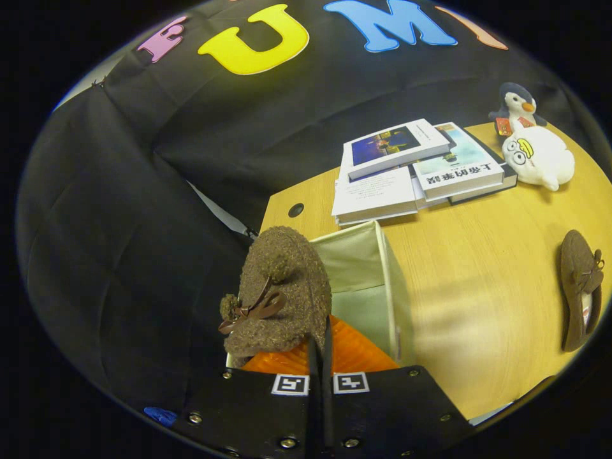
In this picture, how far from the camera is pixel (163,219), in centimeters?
About 64.7 cm.
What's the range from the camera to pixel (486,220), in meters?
0.267 m or so.
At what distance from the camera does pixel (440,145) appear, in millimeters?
Somewhere near 316 mm.
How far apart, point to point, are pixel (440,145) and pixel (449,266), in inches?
Roughly 10.4 in in a straight line.
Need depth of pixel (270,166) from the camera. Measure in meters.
The camera is 0.737 m from pixel (270,166).
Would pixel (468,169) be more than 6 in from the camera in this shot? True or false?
true
